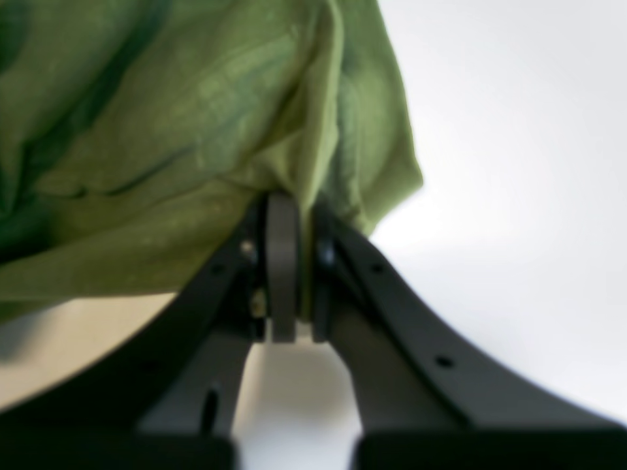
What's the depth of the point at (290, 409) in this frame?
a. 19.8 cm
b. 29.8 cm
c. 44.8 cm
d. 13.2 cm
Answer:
d.
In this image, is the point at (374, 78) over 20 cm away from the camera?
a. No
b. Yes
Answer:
a.
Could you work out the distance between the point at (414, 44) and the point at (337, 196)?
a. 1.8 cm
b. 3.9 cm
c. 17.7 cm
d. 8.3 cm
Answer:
d.
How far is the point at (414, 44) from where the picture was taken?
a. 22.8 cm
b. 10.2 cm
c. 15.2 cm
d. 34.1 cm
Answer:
c.
